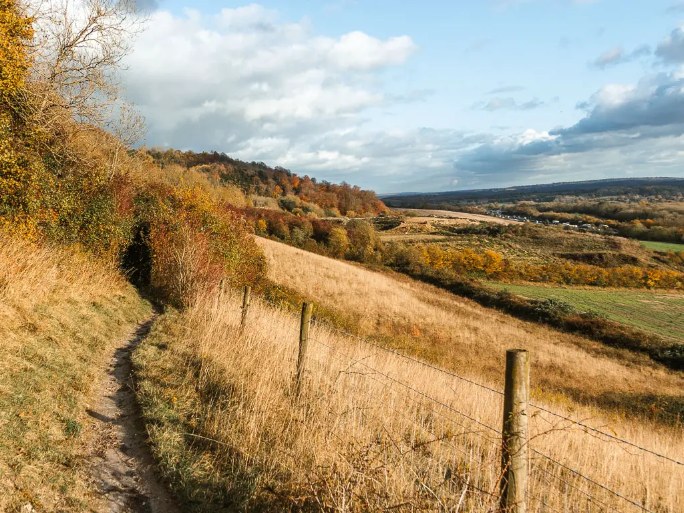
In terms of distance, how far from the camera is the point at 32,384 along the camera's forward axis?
5176 mm

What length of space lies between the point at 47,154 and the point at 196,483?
14.9 m

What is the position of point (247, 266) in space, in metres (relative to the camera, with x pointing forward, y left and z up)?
(22.61, 5.61, -0.61)

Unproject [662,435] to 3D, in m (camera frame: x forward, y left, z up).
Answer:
(11.78, -9.90, -5.54)

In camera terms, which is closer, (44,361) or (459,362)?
(44,361)

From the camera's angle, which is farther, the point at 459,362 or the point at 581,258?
the point at 581,258

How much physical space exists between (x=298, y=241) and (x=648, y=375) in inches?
1512

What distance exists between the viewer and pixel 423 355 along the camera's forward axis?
715 inches

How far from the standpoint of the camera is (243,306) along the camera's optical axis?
9273 mm

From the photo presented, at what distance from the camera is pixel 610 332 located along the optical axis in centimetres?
2608

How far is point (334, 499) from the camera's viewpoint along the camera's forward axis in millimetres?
3158

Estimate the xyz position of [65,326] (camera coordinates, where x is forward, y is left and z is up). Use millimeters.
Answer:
(7617, 5520, -1395)

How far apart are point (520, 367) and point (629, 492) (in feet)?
13.5

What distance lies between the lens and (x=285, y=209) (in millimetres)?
74250

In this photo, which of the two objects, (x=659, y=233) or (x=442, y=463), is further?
(x=659, y=233)

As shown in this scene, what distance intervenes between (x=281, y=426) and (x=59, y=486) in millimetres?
2249

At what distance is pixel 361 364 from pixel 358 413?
1.78 meters

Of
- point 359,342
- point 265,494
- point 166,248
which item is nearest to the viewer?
point 265,494

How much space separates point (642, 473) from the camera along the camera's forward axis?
532 cm

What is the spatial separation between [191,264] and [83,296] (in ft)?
13.1

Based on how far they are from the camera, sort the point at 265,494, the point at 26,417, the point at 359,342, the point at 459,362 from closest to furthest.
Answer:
the point at 265,494
the point at 26,417
the point at 359,342
the point at 459,362

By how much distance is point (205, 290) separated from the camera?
1155 centimetres

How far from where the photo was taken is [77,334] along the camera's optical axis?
767 centimetres
